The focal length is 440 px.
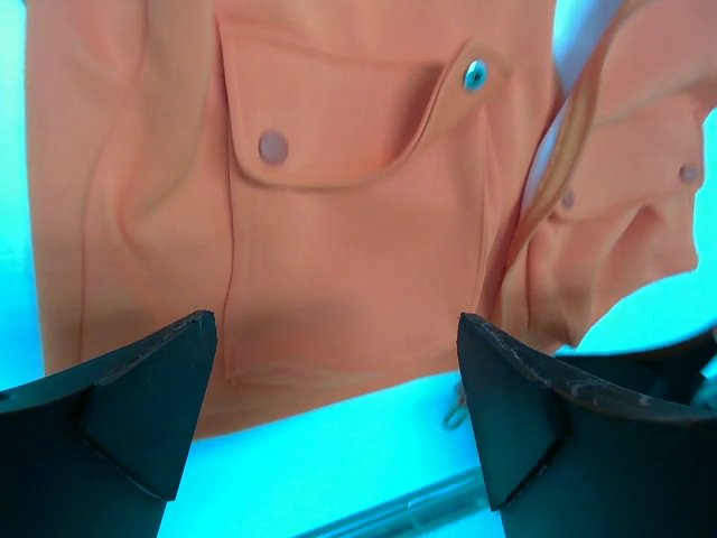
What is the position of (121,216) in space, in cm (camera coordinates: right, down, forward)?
(-10.1, -2.5, 19.2)

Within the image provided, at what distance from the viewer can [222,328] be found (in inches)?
8.78

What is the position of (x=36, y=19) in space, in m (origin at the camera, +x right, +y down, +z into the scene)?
(-0.116, -0.094, 0.162)

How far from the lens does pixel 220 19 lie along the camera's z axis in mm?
184

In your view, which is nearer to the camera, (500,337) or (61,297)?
(500,337)

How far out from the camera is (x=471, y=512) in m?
0.384

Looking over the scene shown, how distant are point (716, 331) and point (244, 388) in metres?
0.272

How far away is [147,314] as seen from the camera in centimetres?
20.8

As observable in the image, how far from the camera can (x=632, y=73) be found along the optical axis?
11.64 inches

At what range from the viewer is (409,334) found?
267mm

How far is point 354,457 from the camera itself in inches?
12.26

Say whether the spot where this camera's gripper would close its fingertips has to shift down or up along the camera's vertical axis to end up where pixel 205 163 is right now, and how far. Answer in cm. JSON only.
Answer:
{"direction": "up", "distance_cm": 6.6}

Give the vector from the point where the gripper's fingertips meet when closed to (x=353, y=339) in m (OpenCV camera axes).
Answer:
(0.007, 0.021, 0.102)

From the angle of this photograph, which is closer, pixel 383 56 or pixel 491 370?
pixel 491 370

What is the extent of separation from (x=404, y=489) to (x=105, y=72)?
1.089ft

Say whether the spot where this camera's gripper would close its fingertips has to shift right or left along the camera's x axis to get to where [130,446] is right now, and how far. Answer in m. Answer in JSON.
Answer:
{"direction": "left", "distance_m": 0.042}

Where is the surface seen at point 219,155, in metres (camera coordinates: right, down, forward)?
(-0.059, -0.054, 0.199)

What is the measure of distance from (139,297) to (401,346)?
0.482ft

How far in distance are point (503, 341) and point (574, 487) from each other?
0.147 feet

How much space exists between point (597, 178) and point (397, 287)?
197 millimetres

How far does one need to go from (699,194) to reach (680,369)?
273 millimetres

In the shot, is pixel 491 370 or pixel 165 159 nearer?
pixel 491 370

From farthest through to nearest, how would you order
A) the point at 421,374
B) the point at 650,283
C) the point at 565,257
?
the point at 650,283 > the point at 565,257 > the point at 421,374

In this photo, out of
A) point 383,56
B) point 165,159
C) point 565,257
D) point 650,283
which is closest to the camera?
point 165,159

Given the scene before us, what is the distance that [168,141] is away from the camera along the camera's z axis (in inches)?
7.41

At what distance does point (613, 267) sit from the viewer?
0.372 metres

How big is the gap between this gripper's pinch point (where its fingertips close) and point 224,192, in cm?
9.5
